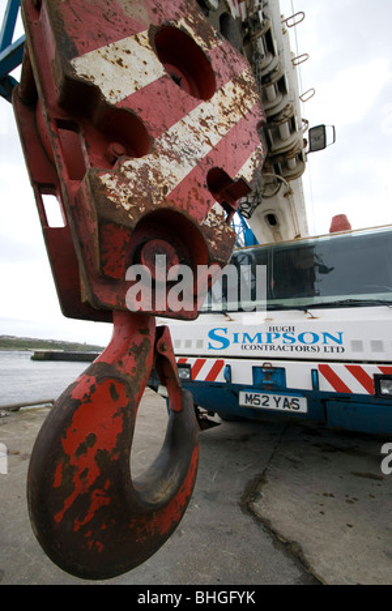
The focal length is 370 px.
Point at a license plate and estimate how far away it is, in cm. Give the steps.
Location: (273, 402)
Opposite edges: (239, 398), (306, 405)
Size in pixels = √((306 - 239)² + (405 - 398)²) = 67 px
Real size ≈ 51.0 cm
Distance from the camera = focal length · real size / size in pixels = 370 · 51.0 / 67 = 281.6 cm
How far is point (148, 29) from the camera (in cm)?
110.3
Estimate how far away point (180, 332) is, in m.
3.375
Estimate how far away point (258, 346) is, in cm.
295.9
